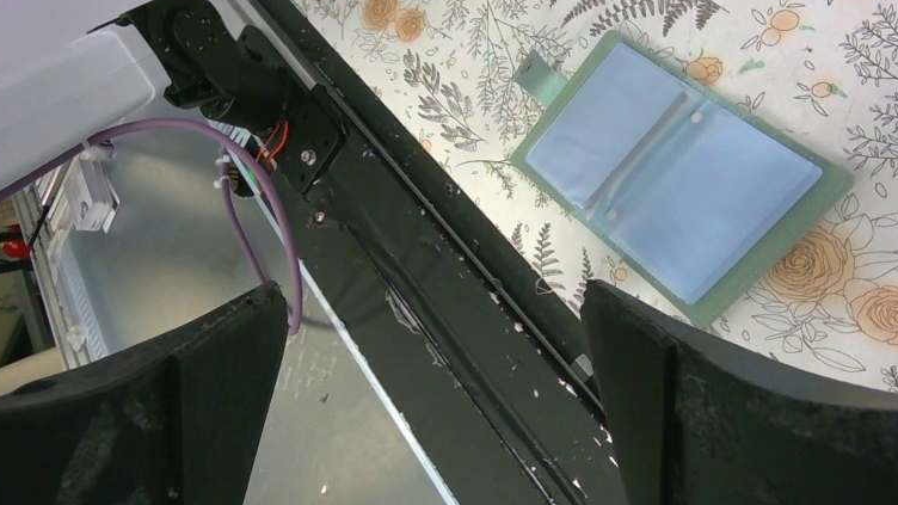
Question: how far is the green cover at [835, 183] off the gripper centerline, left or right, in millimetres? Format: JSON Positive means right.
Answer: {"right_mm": 197}

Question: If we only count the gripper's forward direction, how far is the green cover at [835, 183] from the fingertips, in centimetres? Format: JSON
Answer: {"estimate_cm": 9.6}

